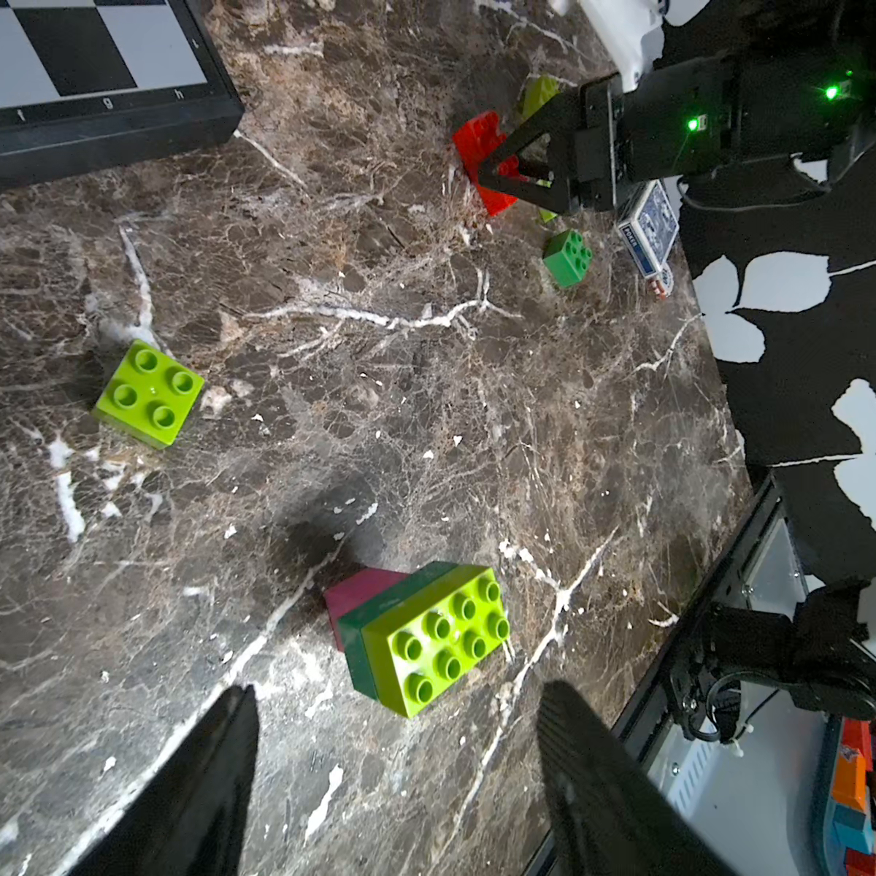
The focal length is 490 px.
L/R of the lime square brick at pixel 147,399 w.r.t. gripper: Left.
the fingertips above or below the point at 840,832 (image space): Above.
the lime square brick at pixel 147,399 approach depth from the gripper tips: 12.3 centimetres.
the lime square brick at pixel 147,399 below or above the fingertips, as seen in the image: Above.
